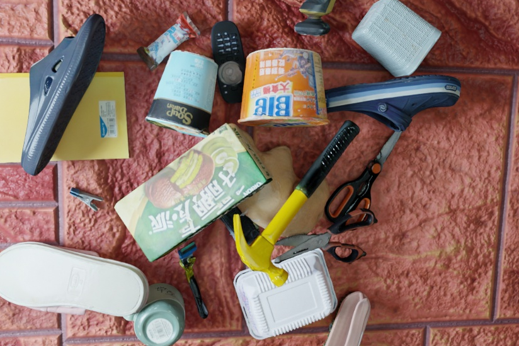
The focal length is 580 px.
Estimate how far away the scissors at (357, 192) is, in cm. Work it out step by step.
Edge pixels: (324, 208), (402, 132)
Actual size parallel to the image plane ≈ 19.8 cm
Size in pixels = √((402 − 324)² + (208 − 132)²) = 109 px
Distance from the camera = focal length × actual size ÷ size in pixels = 580 × 19.8 ÷ 109 = 105.4 cm
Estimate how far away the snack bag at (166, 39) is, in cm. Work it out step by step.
Edge pixels: (143, 60), (192, 22)
Actual size parallel to the image plane ≈ 10.3 cm
Size in pixels = √((192 − 143)² + (60 − 22)²) = 62 px
Distance from the camera = focal length × actual size ÷ size in pixels = 580 × 10.3 ÷ 62 = 96.4 cm
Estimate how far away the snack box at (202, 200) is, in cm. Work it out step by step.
Edge pixels: (131, 235), (255, 146)
Actual size parallel to the image plane ≈ 24.8 cm
Size in pixels = √((255 − 131)² + (235 − 146)²) = 153 px
Distance from the camera = focal length × actual size ÷ size in pixels = 580 × 24.8 ÷ 153 = 94.0 cm
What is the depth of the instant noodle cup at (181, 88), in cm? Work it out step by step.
Edge pixels: (198, 54), (175, 130)
Actual size parallel to the image plane ≈ 12.8 cm
Size in pixels = √((198 − 175)² + (130 − 54)²) = 79 px
Distance from the camera = focal length × actual size ÷ size in pixels = 580 × 12.8 ÷ 79 = 94.0 cm
